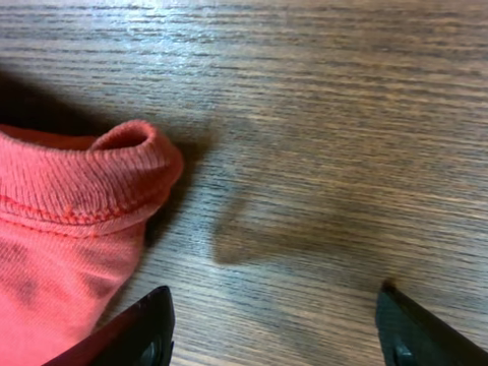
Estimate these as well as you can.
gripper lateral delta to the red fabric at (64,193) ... 5.0 cm to the left.
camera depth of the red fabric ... 7.6 cm.
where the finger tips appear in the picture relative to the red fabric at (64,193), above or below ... Below.
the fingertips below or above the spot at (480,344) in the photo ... Above.
